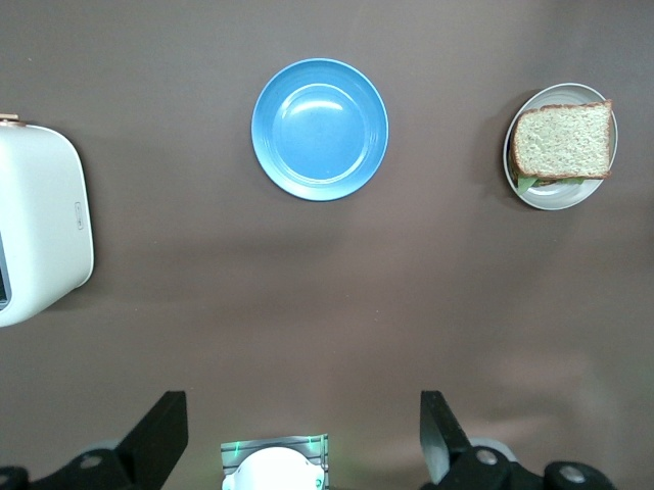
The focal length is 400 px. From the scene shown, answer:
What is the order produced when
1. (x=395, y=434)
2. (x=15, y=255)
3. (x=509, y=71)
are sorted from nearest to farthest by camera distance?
1. (x=15, y=255)
2. (x=509, y=71)
3. (x=395, y=434)

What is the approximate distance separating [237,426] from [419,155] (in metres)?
0.568

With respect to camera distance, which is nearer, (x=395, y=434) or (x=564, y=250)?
(x=564, y=250)

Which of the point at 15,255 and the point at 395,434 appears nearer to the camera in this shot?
the point at 15,255

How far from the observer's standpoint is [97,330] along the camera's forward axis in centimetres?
62.9

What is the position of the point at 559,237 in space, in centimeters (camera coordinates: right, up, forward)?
(40.8, 2.2, 70.1)

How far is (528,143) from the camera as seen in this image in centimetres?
61.0

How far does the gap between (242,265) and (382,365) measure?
312mm

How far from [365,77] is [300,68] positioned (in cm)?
9.2

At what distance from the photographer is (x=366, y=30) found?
569 millimetres

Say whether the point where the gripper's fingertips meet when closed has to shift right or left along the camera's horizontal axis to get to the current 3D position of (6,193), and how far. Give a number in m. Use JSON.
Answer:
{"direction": "left", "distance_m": 0.331}

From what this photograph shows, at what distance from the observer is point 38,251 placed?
1.472 feet

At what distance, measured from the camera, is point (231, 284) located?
64.1cm

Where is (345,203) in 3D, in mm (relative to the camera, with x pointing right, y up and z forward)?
(24, 73, 632)

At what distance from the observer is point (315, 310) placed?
0.673 m

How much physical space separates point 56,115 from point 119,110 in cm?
8.3

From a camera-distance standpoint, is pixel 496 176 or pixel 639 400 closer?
pixel 496 176

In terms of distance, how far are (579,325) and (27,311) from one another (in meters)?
0.887

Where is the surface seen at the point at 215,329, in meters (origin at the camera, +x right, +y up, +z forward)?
(-0.192, -0.133, 0.657)

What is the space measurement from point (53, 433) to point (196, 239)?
1.385 ft

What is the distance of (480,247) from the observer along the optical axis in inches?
26.97

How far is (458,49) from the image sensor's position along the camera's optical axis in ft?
1.951

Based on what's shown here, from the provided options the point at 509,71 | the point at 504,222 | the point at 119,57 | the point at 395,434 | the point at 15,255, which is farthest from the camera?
the point at 395,434

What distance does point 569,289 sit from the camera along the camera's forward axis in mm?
732

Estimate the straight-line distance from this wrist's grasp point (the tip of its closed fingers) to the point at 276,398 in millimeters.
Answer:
587

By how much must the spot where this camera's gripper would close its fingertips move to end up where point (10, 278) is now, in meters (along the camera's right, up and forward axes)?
(-0.342, 0.031, 0.267)

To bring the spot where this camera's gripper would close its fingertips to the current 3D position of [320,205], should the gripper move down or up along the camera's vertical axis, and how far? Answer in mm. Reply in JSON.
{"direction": "up", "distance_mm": 132}
